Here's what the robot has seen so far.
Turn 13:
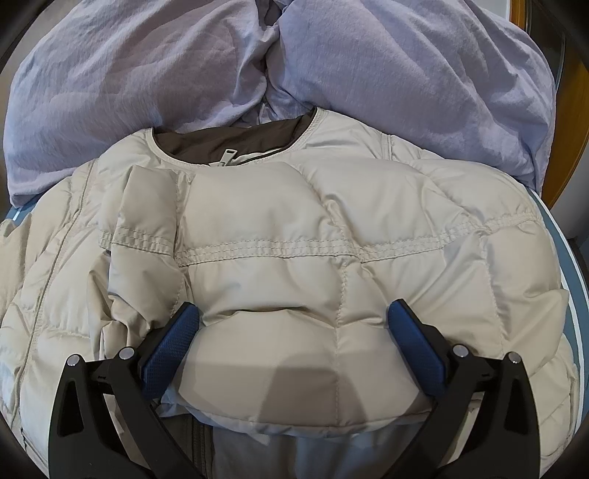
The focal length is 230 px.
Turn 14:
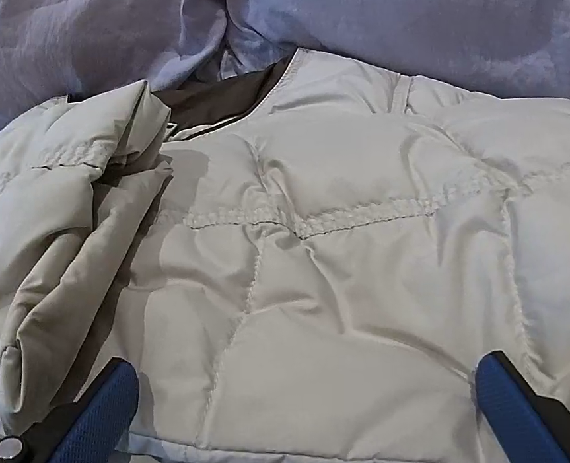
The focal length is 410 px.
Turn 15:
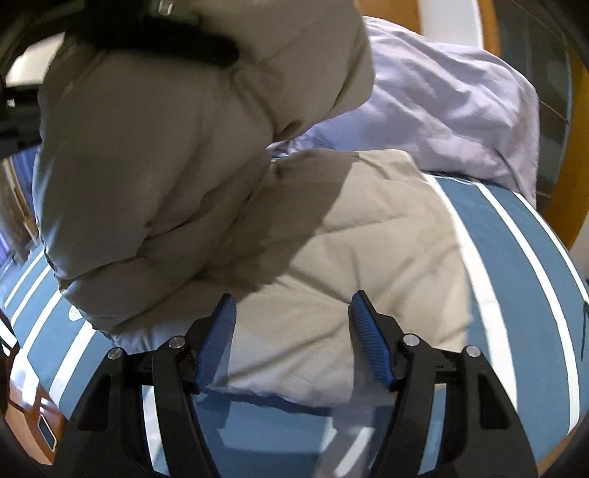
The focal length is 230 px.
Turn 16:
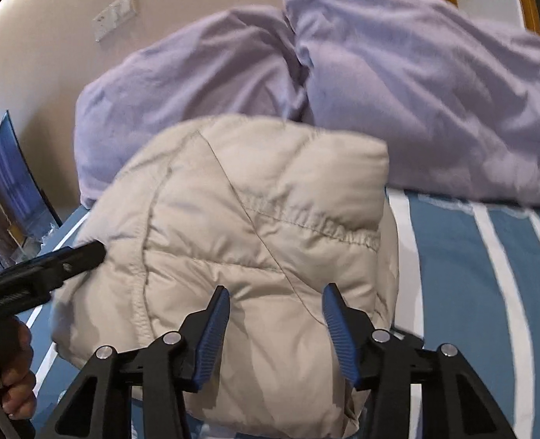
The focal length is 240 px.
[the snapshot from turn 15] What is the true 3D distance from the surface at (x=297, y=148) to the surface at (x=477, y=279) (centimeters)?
40.6cm
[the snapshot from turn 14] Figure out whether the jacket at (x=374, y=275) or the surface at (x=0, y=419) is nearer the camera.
the surface at (x=0, y=419)
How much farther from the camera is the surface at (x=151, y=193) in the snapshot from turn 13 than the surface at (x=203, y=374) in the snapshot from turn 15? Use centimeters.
4.4cm
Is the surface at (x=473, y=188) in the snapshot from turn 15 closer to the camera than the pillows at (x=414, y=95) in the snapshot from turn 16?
no
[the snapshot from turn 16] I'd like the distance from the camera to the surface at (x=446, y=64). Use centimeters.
19.1cm
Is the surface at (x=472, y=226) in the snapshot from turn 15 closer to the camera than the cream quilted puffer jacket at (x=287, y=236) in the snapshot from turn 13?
no
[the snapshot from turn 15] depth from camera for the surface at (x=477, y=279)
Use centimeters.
17.6cm
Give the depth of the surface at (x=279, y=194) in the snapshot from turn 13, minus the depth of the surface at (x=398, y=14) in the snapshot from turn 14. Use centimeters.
-12.3cm
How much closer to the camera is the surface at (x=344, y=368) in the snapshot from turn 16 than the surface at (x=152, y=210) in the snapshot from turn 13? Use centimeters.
4.0cm
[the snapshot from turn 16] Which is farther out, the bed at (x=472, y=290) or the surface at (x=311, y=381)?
the bed at (x=472, y=290)
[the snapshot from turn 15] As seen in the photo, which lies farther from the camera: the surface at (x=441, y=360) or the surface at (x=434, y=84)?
the surface at (x=434, y=84)
